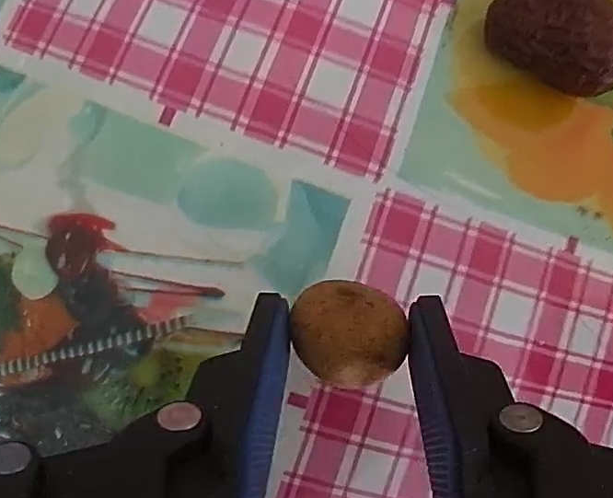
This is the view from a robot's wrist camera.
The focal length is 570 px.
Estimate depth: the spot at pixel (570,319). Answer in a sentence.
The camera sees the spot at pixel (570,319) at a depth of 153 millimeters.
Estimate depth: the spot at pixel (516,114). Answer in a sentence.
The camera sees the spot at pixel (516,114) at a depth of 156 millimeters.
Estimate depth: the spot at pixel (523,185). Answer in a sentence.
The camera sees the spot at pixel (523,185) at a depth of 155 millimeters.
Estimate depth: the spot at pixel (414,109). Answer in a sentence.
The camera sees the spot at pixel (414,109) at a depth of 153 millimeters.
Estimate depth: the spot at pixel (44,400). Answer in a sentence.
The camera sees the spot at pixel (44,400) at a depth of 136 millimeters.
